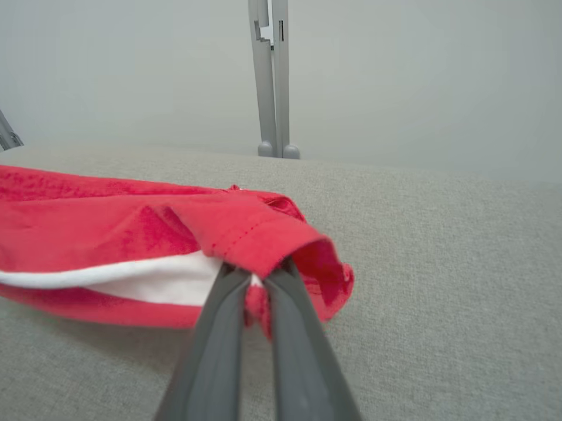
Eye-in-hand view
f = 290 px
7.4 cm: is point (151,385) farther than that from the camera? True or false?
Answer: True.
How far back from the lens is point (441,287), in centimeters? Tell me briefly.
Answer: Roughly 24.2 cm from the viewpoint.
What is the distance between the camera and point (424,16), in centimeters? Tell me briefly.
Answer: Estimated at 49.9 cm.
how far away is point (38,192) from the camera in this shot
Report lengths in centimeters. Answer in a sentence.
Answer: That's 19.5 cm.
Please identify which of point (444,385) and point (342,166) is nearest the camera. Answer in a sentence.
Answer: The nearer one is point (444,385).
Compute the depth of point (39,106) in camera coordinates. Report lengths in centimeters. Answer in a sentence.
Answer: The camera is 84.8 cm from point (39,106).
